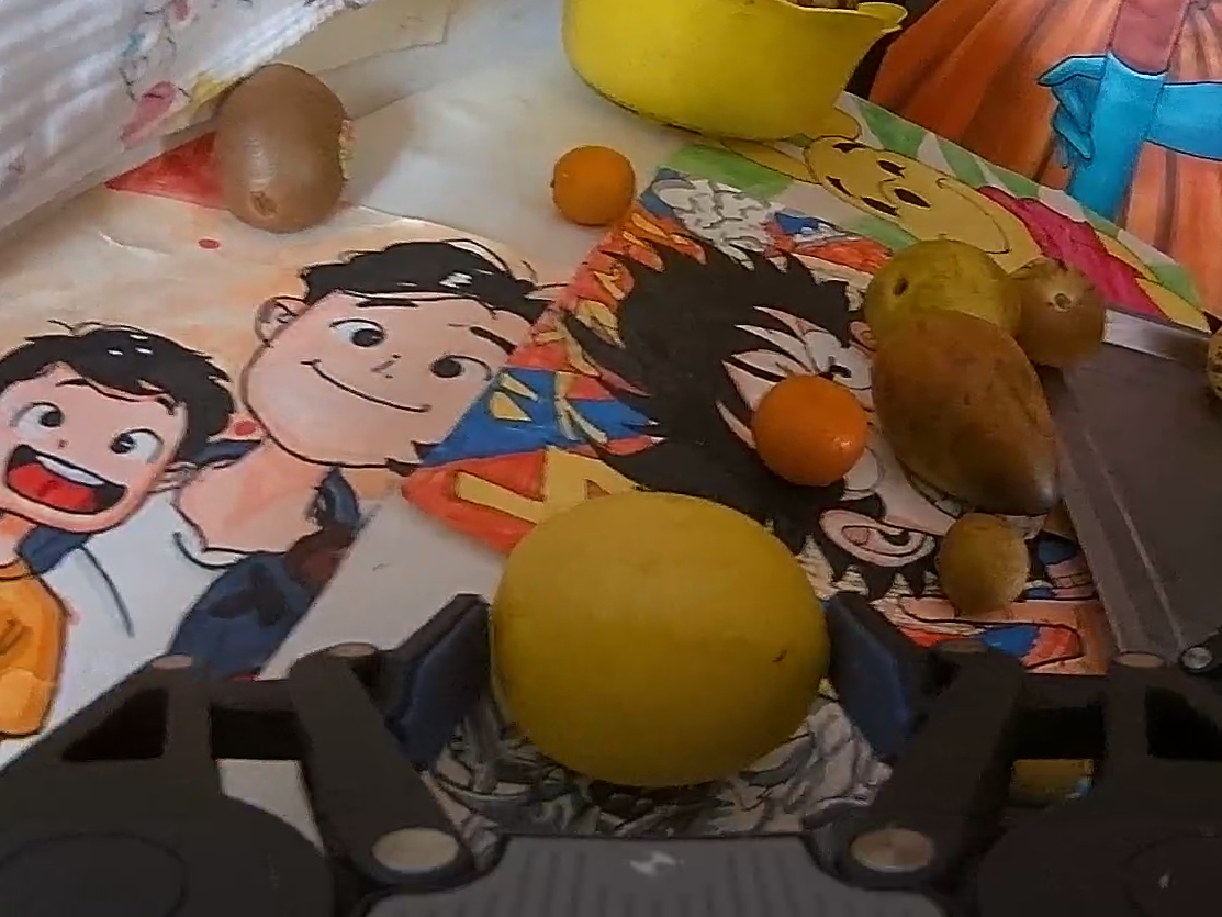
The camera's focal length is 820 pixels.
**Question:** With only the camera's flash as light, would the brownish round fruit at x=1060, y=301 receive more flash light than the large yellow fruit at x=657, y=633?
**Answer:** no

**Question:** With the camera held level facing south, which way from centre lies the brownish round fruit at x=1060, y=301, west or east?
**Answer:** west

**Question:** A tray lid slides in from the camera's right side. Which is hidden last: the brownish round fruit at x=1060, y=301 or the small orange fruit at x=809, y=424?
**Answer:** the small orange fruit

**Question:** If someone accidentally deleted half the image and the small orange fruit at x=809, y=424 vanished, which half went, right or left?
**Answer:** right

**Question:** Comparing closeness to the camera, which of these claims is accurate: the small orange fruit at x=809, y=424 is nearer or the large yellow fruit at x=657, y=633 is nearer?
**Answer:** the large yellow fruit is nearer

